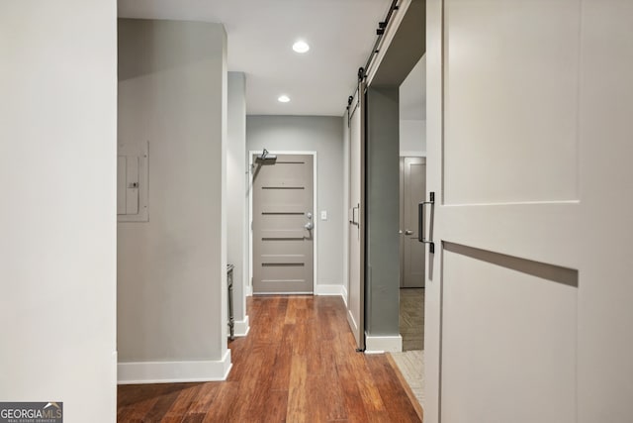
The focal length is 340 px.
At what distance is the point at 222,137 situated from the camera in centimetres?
239

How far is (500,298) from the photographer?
3.00 ft

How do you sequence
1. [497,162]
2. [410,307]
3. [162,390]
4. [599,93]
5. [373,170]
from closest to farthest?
[599,93], [497,162], [162,390], [373,170], [410,307]

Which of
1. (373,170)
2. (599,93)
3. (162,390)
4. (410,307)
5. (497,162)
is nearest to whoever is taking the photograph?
(599,93)

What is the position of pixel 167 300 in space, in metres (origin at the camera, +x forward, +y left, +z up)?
(2.34, 1.03, -0.61)

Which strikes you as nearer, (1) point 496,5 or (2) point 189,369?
(1) point 496,5

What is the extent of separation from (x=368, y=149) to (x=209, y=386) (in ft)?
7.01

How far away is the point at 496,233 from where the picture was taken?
91 cm

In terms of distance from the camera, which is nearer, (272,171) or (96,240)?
(96,240)

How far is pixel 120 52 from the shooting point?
230 cm

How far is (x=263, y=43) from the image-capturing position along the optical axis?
261 cm

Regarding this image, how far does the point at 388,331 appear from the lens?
2855 millimetres

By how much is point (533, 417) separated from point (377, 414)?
1.33 meters

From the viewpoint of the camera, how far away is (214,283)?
7.79 ft

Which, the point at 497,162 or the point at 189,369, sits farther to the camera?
the point at 189,369

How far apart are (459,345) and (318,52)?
2.43 metres

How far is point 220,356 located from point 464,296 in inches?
72.8

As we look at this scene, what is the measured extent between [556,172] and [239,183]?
115 inches

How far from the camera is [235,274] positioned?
3215 millimetres

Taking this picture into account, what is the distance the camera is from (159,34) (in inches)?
91.7

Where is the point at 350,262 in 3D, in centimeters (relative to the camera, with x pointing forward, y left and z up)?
(372, -37, -55)

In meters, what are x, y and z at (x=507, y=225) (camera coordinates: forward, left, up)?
(0.85, -0.48, -0.03)

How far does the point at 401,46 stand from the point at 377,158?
3.10ft
